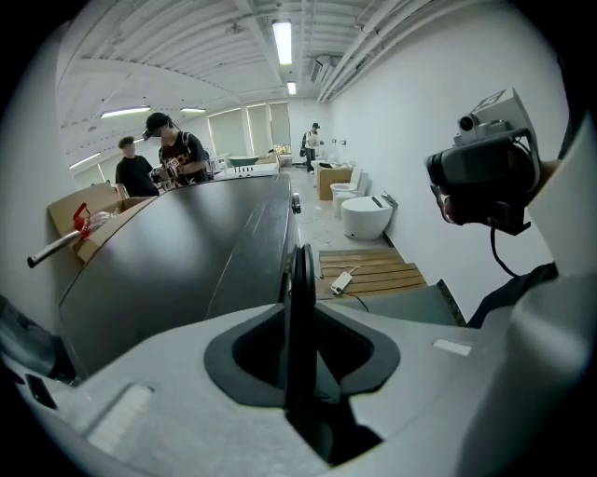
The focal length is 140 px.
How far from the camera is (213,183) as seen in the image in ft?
1.44

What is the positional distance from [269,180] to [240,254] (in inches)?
12.25

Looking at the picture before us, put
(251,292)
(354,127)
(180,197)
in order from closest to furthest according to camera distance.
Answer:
(251,292) < (180,197) < (354,127)

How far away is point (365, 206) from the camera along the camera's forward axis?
1.67m

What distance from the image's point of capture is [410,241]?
136.3 cm

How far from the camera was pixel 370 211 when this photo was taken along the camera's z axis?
5.180 ft

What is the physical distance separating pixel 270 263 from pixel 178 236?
0.18 m

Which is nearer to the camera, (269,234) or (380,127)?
(269,234)

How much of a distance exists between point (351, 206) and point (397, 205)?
61.6 centimetres

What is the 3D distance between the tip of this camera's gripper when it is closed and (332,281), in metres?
1.21

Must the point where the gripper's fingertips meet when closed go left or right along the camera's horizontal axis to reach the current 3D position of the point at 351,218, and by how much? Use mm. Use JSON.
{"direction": "right", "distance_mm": 681}

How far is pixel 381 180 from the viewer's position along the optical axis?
1.88 metres

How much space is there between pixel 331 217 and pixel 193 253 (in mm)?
2352

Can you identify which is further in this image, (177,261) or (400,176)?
(400,176)

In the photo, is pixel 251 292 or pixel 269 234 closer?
pixel 251 292

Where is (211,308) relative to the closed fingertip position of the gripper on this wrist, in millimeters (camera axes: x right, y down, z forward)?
(-91, 17, 6)

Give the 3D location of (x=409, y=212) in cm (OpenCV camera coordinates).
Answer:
(128.8, -27.3, 137.1)

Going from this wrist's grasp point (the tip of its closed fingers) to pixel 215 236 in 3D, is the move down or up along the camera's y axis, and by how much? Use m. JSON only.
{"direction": "up", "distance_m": 0.054}

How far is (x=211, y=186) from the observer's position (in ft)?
1.36

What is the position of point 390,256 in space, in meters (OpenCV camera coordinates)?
(1.097, 0.239, 1.483)

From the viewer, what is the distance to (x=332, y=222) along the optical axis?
2274mm

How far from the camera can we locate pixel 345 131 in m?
3.02

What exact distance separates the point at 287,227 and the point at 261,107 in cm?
587.1

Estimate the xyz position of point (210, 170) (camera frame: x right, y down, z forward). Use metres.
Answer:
(-0.930, -0.714, 1.295)

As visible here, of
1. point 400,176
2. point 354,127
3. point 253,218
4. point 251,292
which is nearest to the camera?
point 251,292

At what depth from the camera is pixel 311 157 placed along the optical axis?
4.11m

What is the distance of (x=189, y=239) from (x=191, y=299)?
0.360 ft
